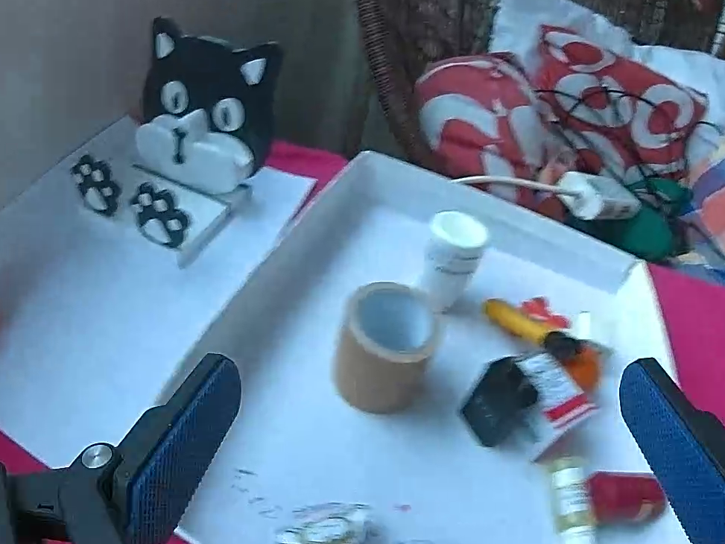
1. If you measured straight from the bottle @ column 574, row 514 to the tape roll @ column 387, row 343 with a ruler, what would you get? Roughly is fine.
My estimate is 0.13 m.
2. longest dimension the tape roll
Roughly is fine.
About 0.07 m, I think.
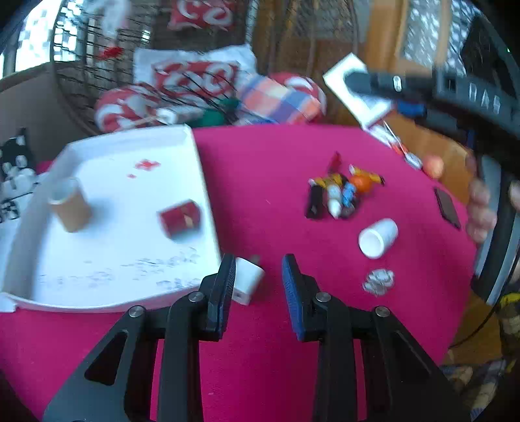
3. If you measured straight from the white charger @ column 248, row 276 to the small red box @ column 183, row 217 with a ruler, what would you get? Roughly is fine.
My estimate is 0.09 m.
